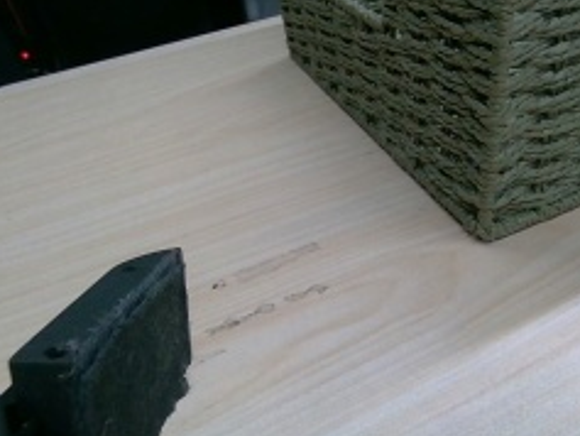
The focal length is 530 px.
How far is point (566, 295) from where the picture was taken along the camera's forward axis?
201 mm

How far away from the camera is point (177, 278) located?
0.094 metres

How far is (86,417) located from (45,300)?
205 millimetres

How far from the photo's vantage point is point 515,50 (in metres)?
0.182

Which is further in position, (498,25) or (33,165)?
(33,165)

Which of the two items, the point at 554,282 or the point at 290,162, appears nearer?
the point at 554,282

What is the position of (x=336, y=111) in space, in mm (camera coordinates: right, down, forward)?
(31, -68, 343)

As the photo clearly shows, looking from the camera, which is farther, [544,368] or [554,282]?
[554,282]

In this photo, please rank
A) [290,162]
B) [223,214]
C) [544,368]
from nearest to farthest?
[544,368], [223,214], [290,162]

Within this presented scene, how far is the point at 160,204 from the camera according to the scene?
0.977ft

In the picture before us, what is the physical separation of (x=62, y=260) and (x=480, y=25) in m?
0.218

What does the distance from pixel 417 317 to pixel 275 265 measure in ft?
0.232

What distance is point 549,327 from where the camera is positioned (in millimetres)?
191

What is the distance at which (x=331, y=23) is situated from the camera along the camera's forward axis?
0.321 meters

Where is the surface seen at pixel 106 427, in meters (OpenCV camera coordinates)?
(-0.024, 0.028, 0.071)

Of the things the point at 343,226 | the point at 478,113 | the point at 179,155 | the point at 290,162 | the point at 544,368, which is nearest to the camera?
the point at 544,368

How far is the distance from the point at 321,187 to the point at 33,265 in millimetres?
149

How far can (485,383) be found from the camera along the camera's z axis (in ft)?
0.585

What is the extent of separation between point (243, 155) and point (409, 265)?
135 millimetres

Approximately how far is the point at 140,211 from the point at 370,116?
138 millimetres

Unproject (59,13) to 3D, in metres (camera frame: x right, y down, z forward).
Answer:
(-0.555, -0.496, 1.387)

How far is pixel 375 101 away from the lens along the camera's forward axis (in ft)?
0.958

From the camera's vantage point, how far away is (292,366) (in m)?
0.200
